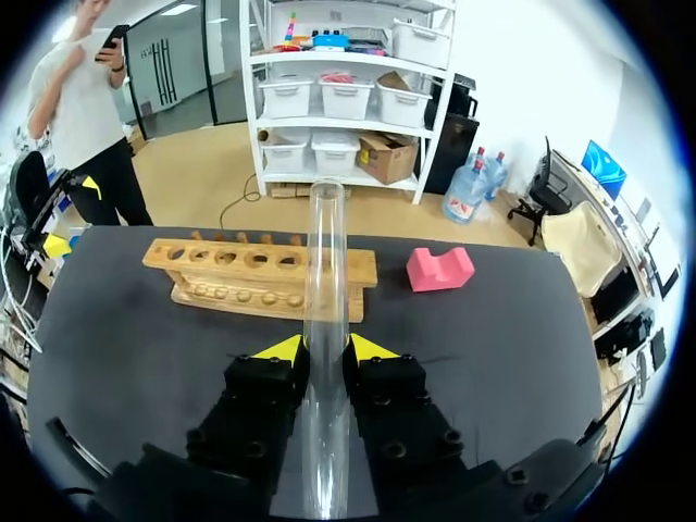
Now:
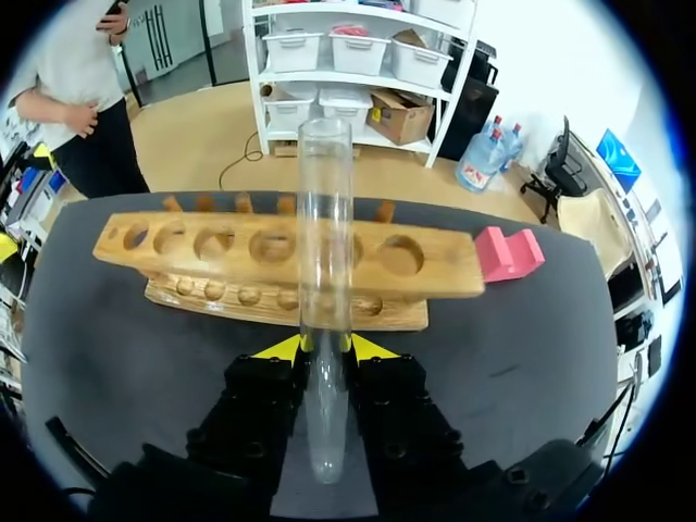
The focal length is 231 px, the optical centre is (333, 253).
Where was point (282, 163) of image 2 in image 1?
[278, 204]
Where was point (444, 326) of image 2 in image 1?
[380, 322]
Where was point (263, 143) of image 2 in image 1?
[261, 184]
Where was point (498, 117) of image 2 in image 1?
[481, 149]
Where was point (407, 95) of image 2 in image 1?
[392, 135]
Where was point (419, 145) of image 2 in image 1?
[405, 183]
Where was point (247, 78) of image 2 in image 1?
[245, 119]
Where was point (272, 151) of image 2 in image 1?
[269, 192]
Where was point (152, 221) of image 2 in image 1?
[186, 244]
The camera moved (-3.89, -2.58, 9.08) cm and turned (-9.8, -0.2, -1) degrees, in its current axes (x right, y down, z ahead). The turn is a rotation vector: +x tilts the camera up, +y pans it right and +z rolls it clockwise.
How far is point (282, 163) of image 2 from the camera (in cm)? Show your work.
Same point in image 1: (278, 204)
Lens distortion: small
Corrected for the turn = (278, 204) rotated by (9.8, 0.2, 1) degrees = (277, 160)
Parallax in x = 277 - 282 = -5 px, too small to triangulate
Depth ≈ 138.4 cm
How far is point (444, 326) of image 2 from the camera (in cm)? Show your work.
Same point in image 1: (380, 322)
Lens distortion: too large to triangulate
Depth ≈ 17.1 cm
